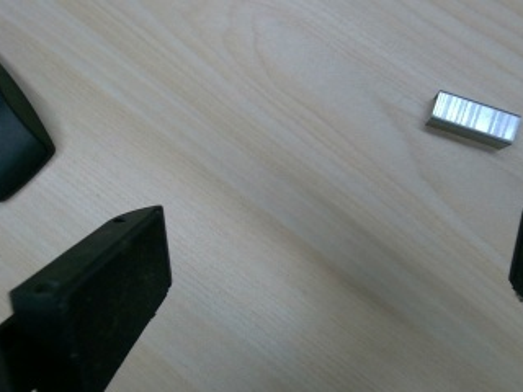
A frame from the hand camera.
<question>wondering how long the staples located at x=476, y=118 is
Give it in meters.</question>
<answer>0.035 m</answer>
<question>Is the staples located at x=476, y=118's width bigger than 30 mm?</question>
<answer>no</answer>
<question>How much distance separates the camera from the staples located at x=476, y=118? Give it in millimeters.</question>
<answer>143 mm</answer>
